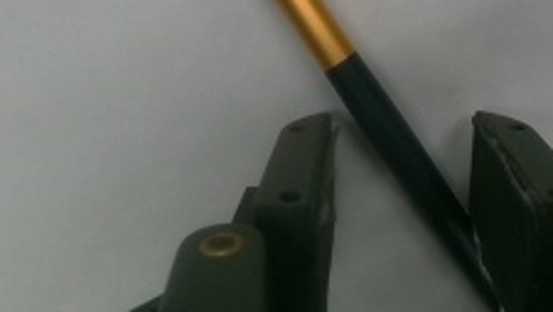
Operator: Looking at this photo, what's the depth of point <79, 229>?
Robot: about 4.5 inches
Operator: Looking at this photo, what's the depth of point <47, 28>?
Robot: about 4.2 inches
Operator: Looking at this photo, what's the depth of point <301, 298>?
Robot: about 2.8 inches
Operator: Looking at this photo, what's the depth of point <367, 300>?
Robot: about 4.5 inches
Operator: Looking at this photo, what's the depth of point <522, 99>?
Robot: about 4.1 inches
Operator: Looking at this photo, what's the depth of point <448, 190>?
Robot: about 3.8 inches
